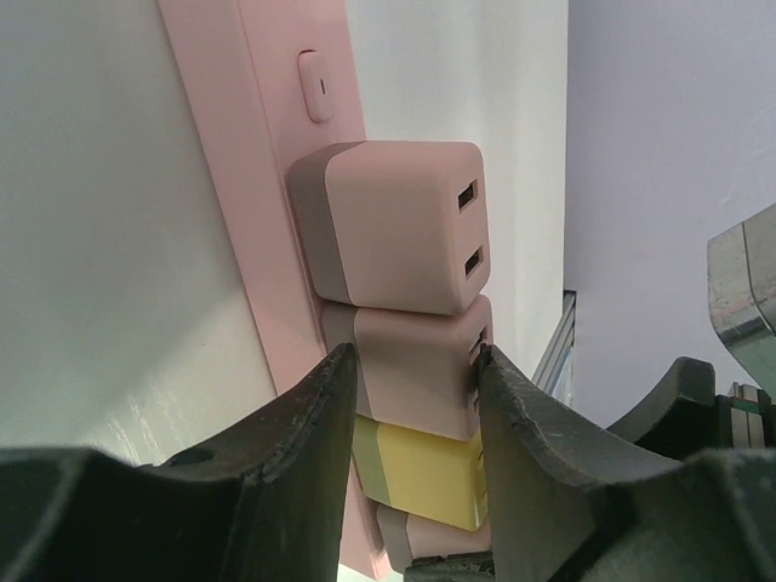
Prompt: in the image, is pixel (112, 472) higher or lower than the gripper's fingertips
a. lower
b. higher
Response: a. lower

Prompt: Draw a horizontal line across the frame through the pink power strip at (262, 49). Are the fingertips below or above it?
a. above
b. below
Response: b. below

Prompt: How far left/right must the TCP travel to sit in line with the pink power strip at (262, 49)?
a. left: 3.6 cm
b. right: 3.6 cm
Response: a. left: 3.6 cm

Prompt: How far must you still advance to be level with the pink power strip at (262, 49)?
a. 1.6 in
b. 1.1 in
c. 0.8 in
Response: a. 1.6 in

